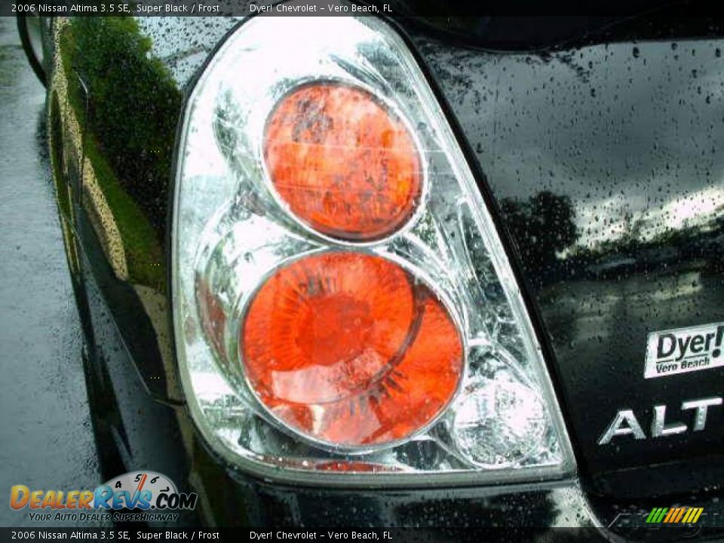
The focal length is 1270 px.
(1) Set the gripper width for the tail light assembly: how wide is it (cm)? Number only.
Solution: 27.0
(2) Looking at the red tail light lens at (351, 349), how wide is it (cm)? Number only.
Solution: 17.6
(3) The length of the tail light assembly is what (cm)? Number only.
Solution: 39.7
